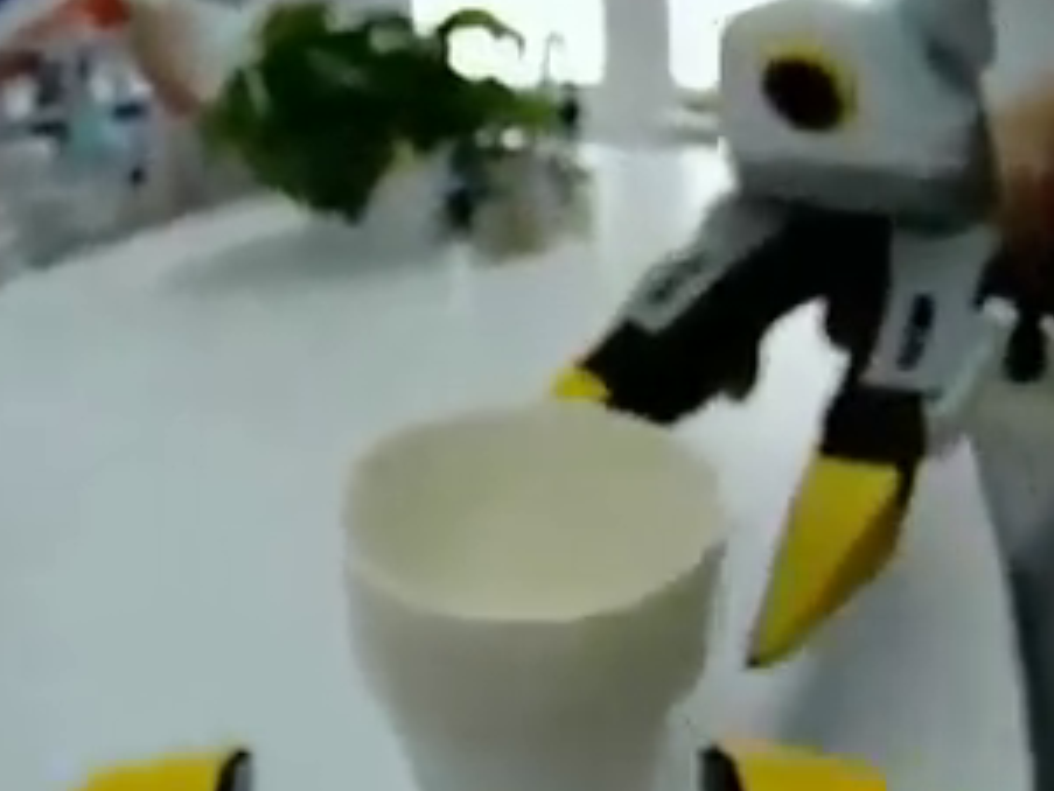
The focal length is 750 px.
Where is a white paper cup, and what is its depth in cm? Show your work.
Pixel: (534, 540)
Edges: (356, 639), (712, 609)
Span in the image = sqrt((712 - 356)^2 + (639 - 609)^2) = 357 px
Actual span ≈ 6.5 cm
Distance from the camera = focal length * actual span / span in the image = 750 * 6.5 / 357 = 13.7 cm
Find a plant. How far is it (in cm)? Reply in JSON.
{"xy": [337, 99], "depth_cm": 66.1}
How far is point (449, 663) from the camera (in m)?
0.123
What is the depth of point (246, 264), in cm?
87.3
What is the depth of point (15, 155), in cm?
227.9
